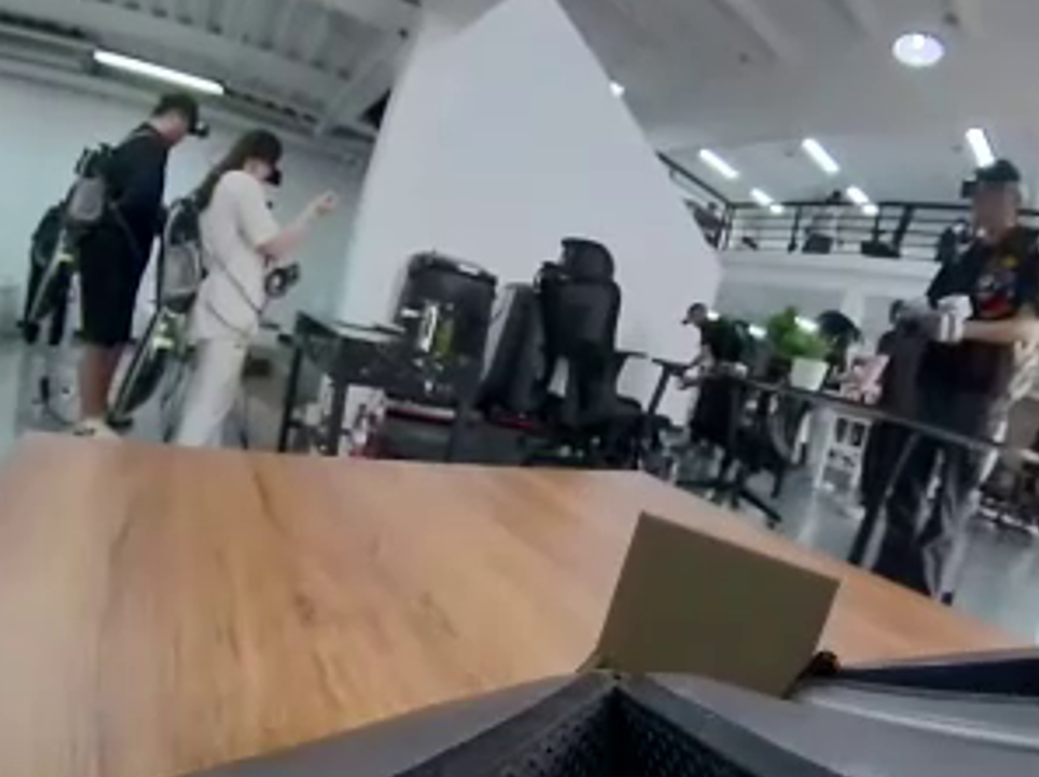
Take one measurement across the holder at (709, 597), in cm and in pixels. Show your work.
True size ≈ 7.7 cm
Opposite edges: (616, 591), (814, 647)
Apparent size = √((814 - 616)² + (647 - 591)²) = 206 px
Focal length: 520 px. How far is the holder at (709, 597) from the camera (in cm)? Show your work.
Distance from the camera = focal length × true size / apparent size = 520 × 7.7 / 206 = 19.4 cm
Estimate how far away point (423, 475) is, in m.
0.689
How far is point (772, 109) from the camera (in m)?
6.168
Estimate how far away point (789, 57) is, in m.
5.969
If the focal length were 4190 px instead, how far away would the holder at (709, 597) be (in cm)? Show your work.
Distance from the camera = focal length × true size / apparent size = 4190 × 7.7 / 206 = 156.6 cm
